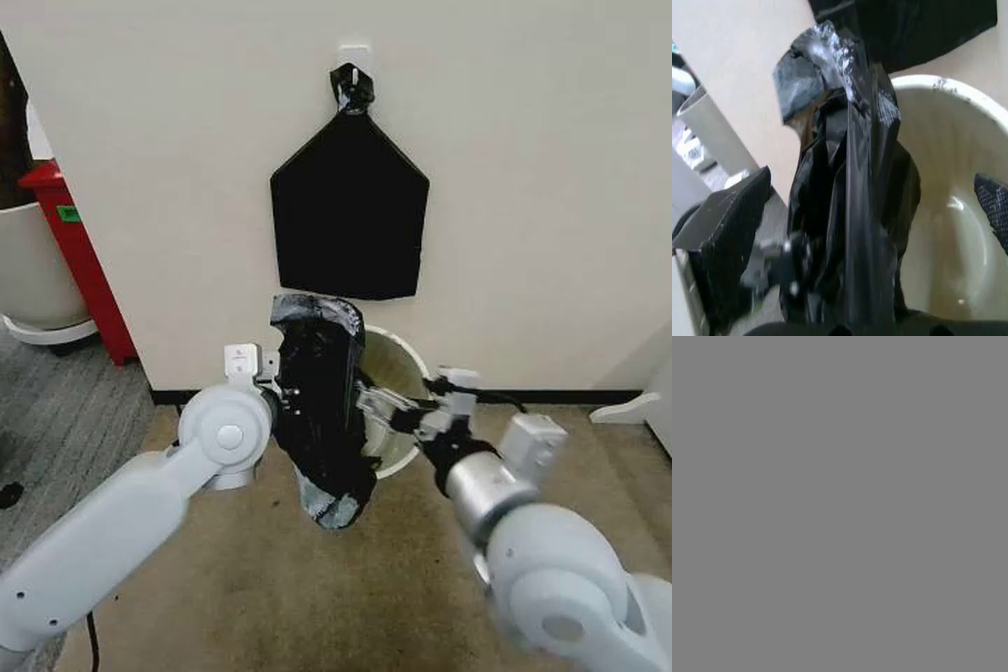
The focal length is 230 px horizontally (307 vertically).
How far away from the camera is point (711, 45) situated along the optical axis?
22.01 inches

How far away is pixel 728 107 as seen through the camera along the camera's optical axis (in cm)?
66.4

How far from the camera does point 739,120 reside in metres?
0.69

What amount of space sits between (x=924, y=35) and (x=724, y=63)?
480mm

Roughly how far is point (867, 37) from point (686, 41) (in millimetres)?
449

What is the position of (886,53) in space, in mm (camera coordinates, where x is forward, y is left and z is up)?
(438, -90, 166)

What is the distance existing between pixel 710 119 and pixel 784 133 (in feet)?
1.60

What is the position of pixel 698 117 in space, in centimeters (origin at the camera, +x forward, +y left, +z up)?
(95.7, 59.4, 15.7)

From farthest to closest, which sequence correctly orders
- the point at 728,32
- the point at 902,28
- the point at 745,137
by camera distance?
the point at 745,137
the point at 728,32
the point at 902,28

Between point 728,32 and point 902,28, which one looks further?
point 728,32

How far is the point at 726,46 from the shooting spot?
0.55 meters

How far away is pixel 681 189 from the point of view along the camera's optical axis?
105.9 centimetres

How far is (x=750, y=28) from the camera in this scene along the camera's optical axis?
513 millimetres

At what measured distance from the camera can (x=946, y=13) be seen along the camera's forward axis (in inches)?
14.65

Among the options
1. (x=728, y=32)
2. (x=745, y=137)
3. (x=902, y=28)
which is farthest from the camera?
(x=745, y=137)

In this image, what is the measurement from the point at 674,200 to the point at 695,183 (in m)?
0.11

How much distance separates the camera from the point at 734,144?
3.395ft

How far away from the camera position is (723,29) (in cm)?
52.8

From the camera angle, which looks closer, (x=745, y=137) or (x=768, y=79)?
(x=768, y=79)

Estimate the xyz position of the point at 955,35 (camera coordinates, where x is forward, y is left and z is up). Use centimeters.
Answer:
(38.6, -19.9, 17.1)

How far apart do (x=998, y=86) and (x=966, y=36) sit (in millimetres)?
135

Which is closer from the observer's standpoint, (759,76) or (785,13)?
(785,13)

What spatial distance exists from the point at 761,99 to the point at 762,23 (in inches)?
6.34
